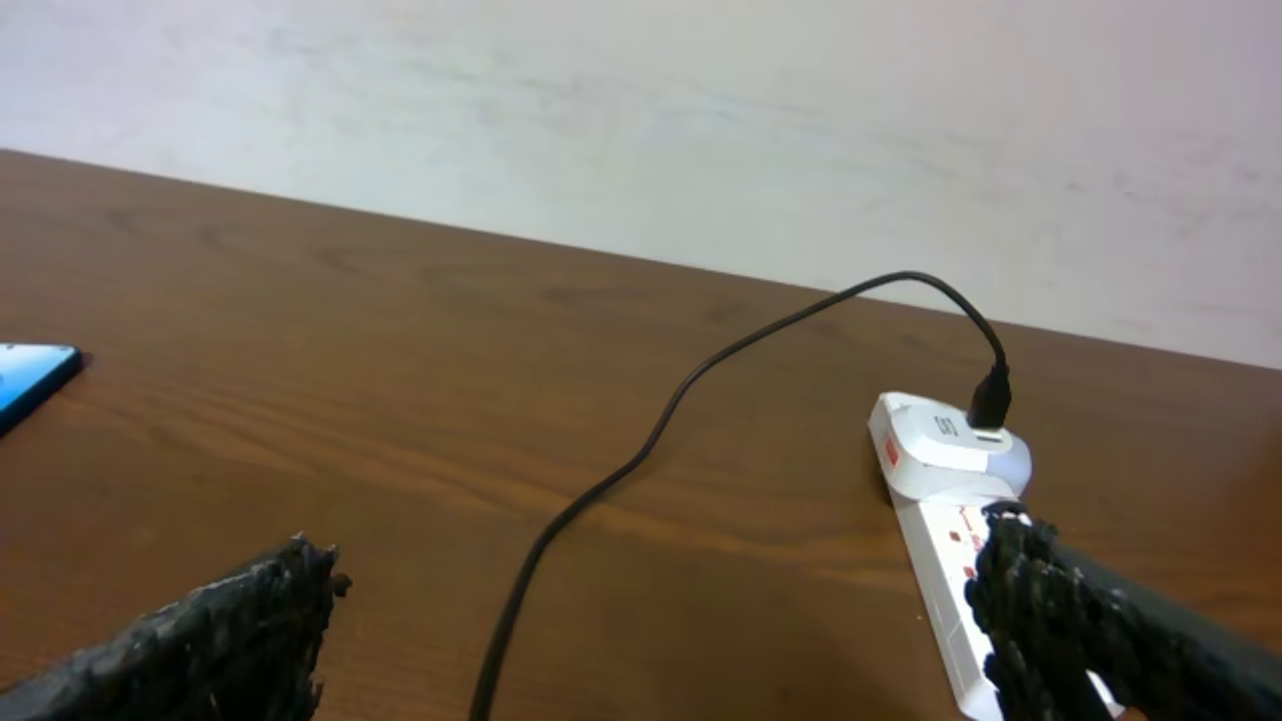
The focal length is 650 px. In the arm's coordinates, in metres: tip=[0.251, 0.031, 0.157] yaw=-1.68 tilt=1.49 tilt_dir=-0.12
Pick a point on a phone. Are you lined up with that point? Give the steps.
Phone: pixel (37, 367)
Going straight down, the gripper lands: below the image
Gap right in the image: about -0.321 m
Gap up in the image: about 0.240 m
Image right, in the arm's axes = (cos(yaw), sin(yaw)) = (cos(-1.68), sin(-1.68)) = (-0.109, -0.994)
Image up, in the arm's axes = (-sin(yaw), cos(yaw)) = (0.994, -0.109)
Move = gap right * image right + gap up * image up = -0.321 * (-0.109, -0.994) + 0.240 * (0.994, -0.109) = (0.274, 0.293) m
New position = tip + move = (0.251, 0.031) + (0.274, 0.293) = (0.525, 0.324) m
Distance to move = sqrt(0.274^2 + 0.293^2) = 0.401 m
Lined up (within 0.02 m)? 0.401 >= 0.02, so no
